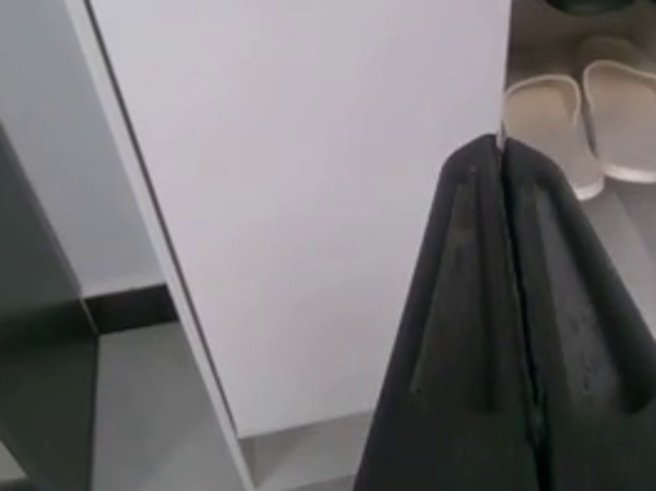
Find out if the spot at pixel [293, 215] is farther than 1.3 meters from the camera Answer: No
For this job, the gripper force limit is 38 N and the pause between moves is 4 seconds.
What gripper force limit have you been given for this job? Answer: The gripper force limit is 38 N.
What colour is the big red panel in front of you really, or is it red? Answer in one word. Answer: White
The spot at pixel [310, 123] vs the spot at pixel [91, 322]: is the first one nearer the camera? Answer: Yes
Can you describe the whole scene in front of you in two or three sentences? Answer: My dark gripper fingers are closed together in front of a plain white panel, near its right edge. To the right, a pair of pale slip-on shoes sits on a shelf or floor, with part of something dark above them. On the left there is a pale wall with a black skirting strip, a grey floor and a dark surface at the edge.
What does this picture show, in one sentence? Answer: It shows my closed black gripper at the edge of a white panel, with light-coloured slip-on footwear beyond it on the right.
